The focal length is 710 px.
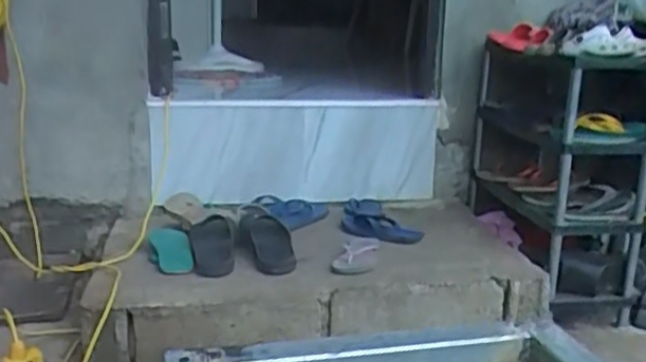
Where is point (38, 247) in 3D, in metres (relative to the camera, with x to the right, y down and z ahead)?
(-0.753, 0.176, 1.871)

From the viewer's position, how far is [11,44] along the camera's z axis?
150.4 cm

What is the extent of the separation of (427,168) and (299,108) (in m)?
0.414

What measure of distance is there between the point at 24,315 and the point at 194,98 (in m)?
0.650

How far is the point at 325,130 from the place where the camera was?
191.6 centimetres

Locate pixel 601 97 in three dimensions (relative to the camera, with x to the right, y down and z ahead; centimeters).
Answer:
(60.4, -18.1, 155.1)

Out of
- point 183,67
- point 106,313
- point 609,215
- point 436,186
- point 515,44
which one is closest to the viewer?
point 106,313

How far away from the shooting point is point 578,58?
4.760ft

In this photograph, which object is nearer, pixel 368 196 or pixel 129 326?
pixel 129 326

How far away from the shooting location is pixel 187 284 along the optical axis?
5.024 ft

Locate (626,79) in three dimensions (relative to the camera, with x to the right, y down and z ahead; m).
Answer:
(0.647, -0.216, 1.522)

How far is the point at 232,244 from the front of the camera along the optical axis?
164.5 centimetres

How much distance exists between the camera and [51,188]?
1850 mm

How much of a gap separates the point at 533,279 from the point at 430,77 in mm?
689

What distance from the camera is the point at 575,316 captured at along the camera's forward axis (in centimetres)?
166.4

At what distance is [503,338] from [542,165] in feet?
5.219

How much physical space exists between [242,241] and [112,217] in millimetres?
445

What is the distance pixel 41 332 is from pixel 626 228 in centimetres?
133.4

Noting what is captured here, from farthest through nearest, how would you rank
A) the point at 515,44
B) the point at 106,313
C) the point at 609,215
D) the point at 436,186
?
the point at 436,186 → the point at 515,44 → the point at 609,215 → the point at 106,313

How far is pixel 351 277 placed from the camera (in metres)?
1.548

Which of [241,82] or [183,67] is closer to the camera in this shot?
[241,82]

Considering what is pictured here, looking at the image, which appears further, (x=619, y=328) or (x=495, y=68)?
(x=495, y=68)

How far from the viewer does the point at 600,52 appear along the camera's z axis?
144.9cm
